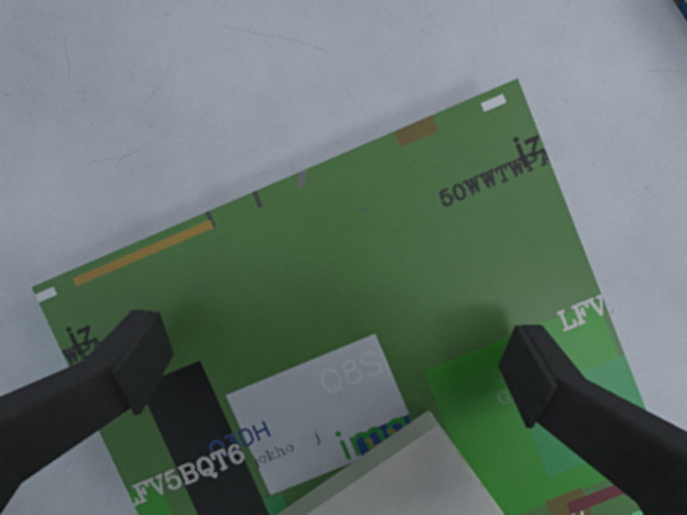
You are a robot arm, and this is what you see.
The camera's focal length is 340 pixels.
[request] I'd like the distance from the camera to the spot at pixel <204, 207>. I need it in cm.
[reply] ~11.5 cm
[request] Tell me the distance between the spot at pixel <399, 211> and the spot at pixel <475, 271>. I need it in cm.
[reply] ~3.0 cm
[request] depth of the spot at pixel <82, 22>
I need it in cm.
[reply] ~11.3 cm
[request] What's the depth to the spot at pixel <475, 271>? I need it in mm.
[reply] ~103 mm
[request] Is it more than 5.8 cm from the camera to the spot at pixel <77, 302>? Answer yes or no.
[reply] yes
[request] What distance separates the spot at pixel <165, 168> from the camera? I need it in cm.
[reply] ~11.5 cm
